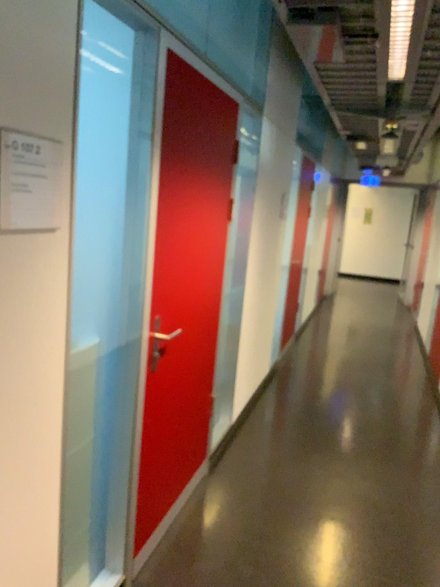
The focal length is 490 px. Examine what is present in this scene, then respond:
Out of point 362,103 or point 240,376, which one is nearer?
point 362,103

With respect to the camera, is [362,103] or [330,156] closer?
[362,103]

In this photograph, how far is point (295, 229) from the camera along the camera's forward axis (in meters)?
4.91

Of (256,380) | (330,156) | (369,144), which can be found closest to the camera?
(256,380)

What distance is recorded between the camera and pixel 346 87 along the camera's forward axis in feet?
9.27

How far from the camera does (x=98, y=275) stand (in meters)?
1.68

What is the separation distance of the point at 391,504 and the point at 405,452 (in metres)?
0.71

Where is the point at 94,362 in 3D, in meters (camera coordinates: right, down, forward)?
(-0.44, 0.26, 1.72)

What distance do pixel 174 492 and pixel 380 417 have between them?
214 cm

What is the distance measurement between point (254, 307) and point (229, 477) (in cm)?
122

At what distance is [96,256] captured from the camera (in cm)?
165

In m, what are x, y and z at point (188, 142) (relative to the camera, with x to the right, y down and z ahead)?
(-0.13, -0.59, 2.03)

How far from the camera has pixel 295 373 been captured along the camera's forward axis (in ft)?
15.8

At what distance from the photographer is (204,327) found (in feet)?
8.55

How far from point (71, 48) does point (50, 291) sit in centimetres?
60

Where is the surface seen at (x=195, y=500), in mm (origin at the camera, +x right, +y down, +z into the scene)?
(-130, 1138, 2645)

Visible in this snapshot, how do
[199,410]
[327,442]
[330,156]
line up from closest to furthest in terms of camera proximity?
[199,410], [327,442], [330,156]

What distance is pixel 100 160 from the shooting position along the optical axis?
5.27 ft

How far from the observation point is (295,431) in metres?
3.58

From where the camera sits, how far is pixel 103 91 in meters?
1.58

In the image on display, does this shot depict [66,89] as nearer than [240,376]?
Yes

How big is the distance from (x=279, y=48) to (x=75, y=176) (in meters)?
2.38

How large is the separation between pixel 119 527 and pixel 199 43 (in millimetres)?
2639
